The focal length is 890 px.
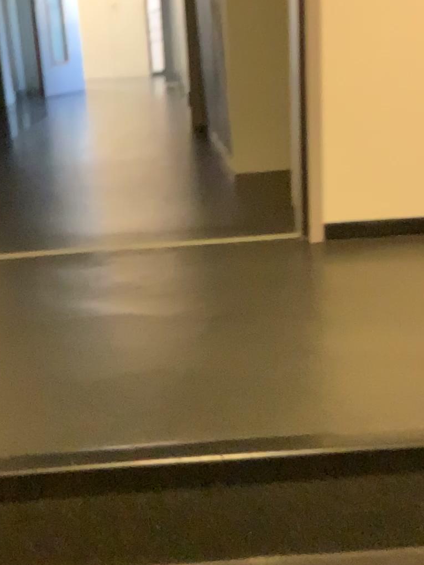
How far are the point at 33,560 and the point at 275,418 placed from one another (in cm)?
41

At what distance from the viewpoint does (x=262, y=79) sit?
3781 mm

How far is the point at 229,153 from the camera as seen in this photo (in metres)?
3.96

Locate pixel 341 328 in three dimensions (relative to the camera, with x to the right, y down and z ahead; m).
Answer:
(0.25, 0.09, 1.73)

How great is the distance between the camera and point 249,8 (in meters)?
3.74

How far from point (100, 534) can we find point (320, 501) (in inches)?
12.6

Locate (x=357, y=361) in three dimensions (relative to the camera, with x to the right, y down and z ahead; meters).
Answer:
(0.25, 0.14, 1.56)

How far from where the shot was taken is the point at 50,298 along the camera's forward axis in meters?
2.02

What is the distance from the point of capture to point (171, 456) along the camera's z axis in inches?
49.9

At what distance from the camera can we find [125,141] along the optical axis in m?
4.64

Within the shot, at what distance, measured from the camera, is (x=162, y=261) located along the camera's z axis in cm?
230

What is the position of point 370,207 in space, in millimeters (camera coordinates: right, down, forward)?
(430, -203, 2424)

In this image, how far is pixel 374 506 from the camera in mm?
1272

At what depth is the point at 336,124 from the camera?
2358mm
